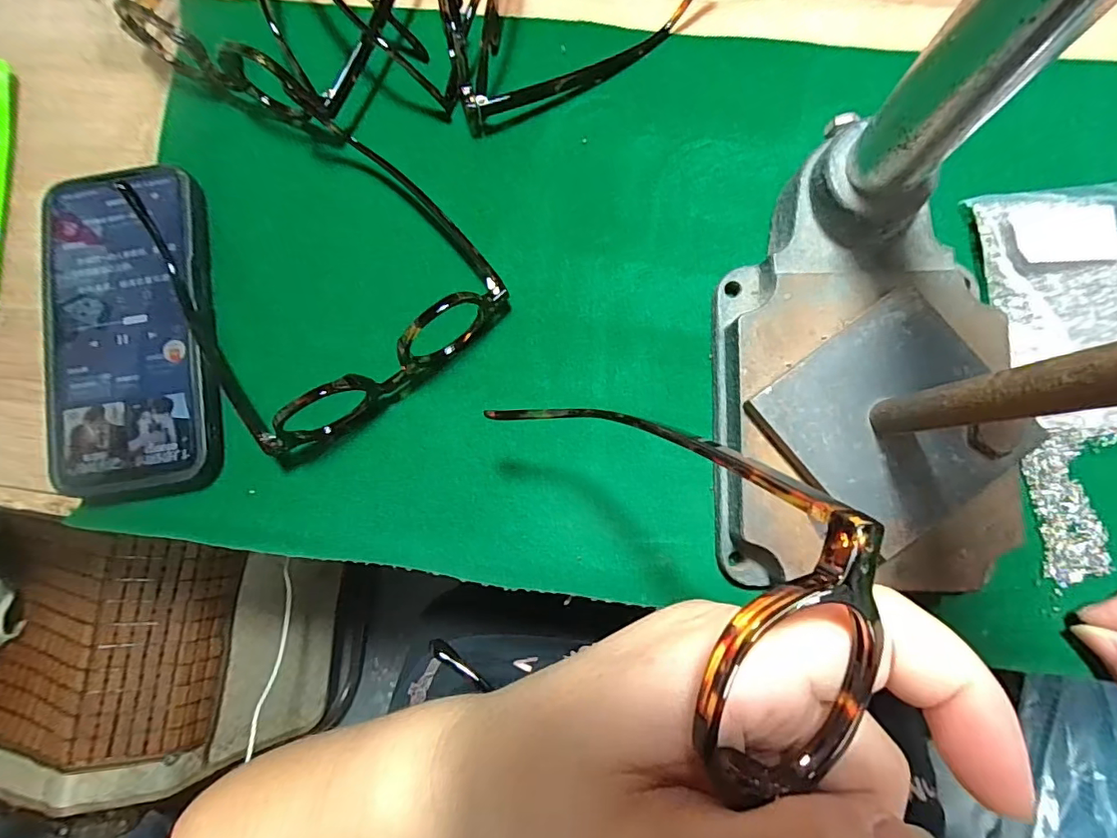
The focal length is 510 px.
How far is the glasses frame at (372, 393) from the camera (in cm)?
25.2
